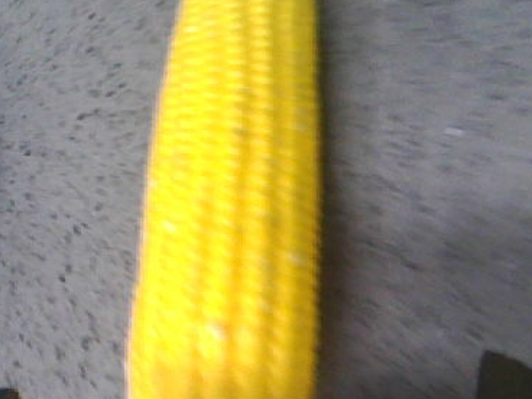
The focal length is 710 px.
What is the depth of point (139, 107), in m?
0.246
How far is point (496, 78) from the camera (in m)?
0.225
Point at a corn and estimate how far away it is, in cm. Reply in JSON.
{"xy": [223, 337], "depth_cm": 17.2}
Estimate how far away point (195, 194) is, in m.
0.184
